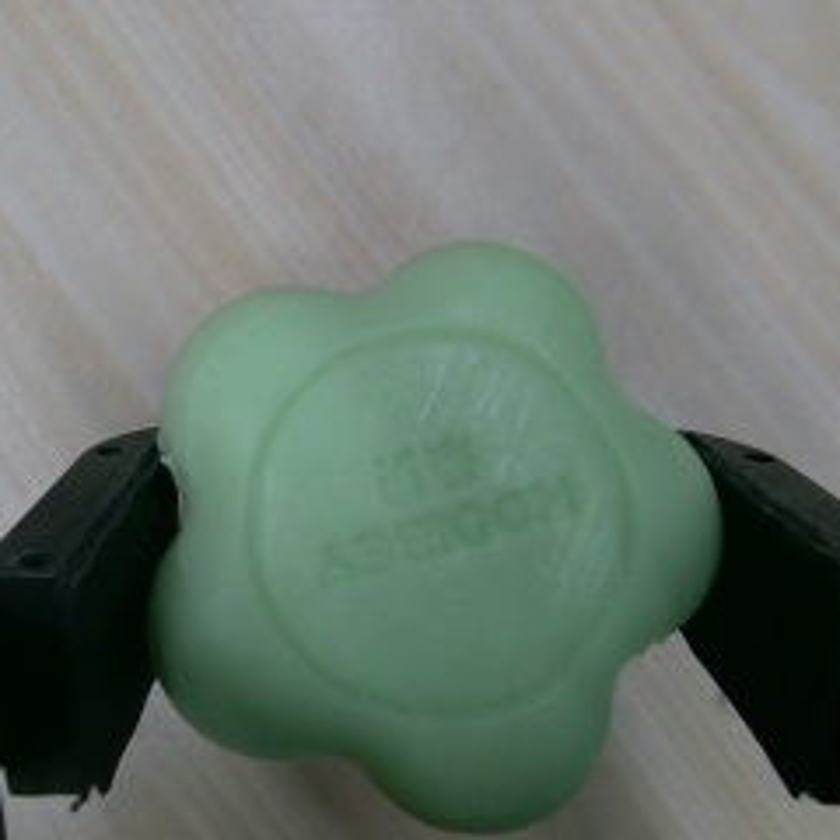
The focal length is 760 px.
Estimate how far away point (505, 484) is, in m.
0.07
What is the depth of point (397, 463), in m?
0.07
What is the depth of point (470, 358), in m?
0.07
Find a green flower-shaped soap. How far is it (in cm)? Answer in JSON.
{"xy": [446, 547], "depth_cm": 7.0}
